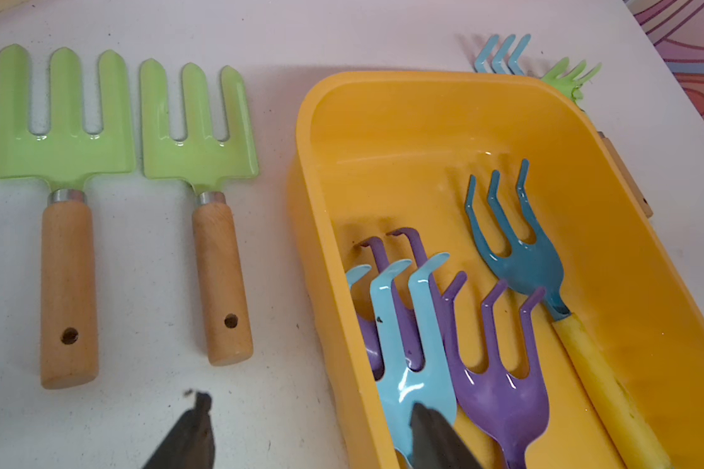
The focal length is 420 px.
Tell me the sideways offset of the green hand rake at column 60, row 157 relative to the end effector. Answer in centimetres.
Left: 13.4 cm.
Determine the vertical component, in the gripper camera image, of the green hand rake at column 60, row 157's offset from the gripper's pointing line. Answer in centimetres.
Up: 0.1 cm.
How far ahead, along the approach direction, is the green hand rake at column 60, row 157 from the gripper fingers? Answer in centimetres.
About 15.2 cm.
